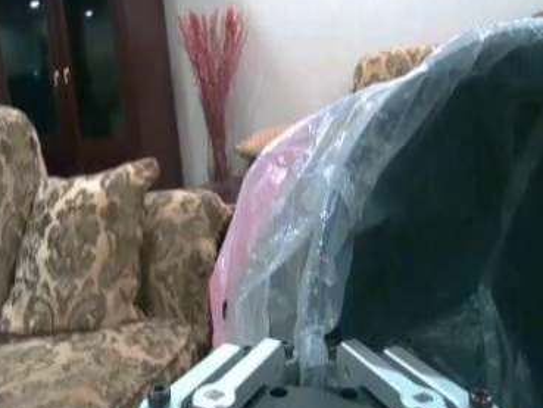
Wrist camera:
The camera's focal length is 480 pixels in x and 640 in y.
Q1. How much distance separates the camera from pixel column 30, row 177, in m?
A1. 1.574m.

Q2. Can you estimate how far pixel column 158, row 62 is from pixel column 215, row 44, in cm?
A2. 37.5cm.

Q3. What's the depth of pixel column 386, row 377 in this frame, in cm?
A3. 13.4cm.

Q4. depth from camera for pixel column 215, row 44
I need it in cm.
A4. 263.3cm.

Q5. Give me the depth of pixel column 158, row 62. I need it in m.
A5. 2.764m.

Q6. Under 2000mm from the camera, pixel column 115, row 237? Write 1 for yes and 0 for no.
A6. 1

